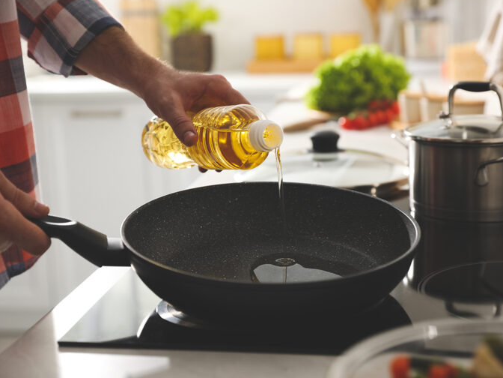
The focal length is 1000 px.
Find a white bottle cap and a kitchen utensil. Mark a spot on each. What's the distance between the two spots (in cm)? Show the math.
White bottle cap: pixel (265, 135), depth ≈ 100.6 cm
Kitchen utensil: pixel (259, 248), depth ≈ 104.6 cm
Offset in the image plane ≈ 11.6 cm
Depth offset = 104.6 - 100.6 = 4.0 cm
Total distance = √(offset in the image plane² + depth offset²) = √(11.6² + 4.0²) = 12.3 cm
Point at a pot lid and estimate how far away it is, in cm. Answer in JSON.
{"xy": [333, 167], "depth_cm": 128.8}
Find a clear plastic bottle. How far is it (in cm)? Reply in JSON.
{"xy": [215, 140], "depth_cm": 109.4}
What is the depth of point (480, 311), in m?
0.886
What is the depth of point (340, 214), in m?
1.065
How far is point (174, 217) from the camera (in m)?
1.045
